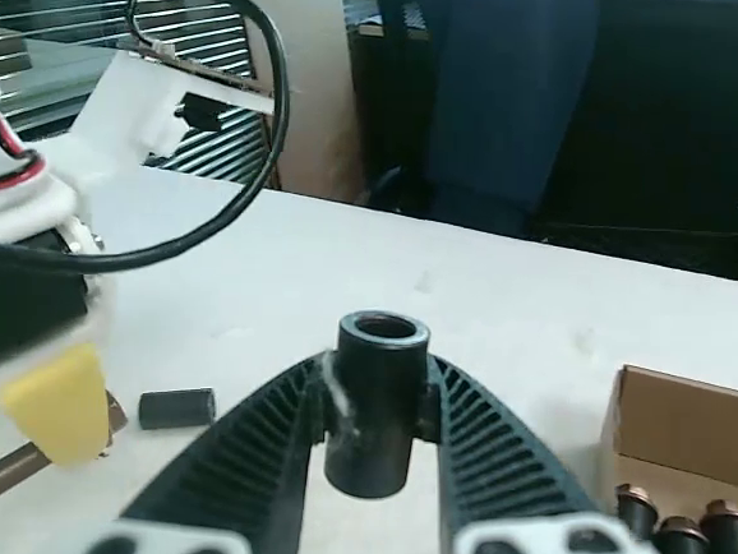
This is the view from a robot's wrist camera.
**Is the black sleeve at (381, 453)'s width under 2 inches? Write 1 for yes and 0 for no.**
1

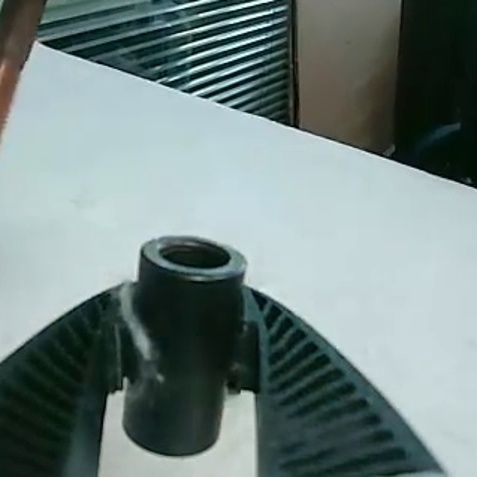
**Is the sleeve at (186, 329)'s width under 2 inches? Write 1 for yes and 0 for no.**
1

